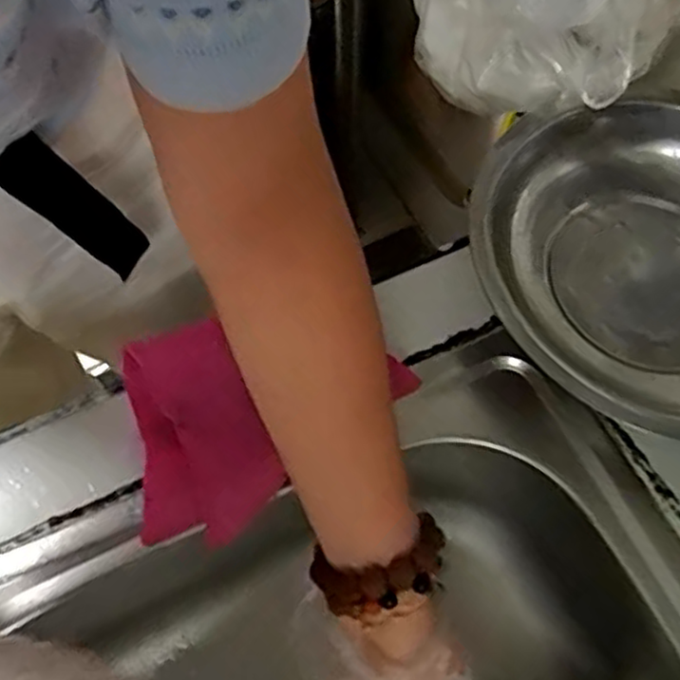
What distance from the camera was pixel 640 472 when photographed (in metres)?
0.459

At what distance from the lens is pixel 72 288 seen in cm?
49.2

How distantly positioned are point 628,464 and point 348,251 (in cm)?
25.3

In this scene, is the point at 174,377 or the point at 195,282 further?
the point at 195,282

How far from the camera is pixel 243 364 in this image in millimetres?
371

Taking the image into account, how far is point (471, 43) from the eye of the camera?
0.541 metres

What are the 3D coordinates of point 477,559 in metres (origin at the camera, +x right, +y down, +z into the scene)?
(0.106, 0.165, 0.565)

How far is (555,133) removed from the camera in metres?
0.501

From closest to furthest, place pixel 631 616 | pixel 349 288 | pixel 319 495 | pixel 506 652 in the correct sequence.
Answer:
pixel 349 288
pixel 319 495
pixel 631 616
pixel 506 652

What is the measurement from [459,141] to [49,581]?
2.467 ft

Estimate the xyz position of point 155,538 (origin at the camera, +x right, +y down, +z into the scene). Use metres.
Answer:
(-0.111, 0.115, 0.445)

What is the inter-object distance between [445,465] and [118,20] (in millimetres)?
411

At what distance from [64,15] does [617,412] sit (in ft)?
1.172

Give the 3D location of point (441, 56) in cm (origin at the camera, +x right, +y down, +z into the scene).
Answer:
(9.0, -25.1, 58.1)

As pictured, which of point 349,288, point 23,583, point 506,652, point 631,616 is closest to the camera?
point 349,288

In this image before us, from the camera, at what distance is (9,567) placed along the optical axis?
17.24 inches

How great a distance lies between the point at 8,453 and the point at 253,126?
0.510m

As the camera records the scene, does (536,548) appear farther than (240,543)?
No

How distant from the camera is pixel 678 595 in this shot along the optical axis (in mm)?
430

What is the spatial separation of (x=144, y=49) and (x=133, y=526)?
0.298 metres

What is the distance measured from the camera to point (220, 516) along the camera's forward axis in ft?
1.459

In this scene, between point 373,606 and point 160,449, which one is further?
point 160,449

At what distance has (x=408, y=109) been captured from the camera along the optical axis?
1.013 m
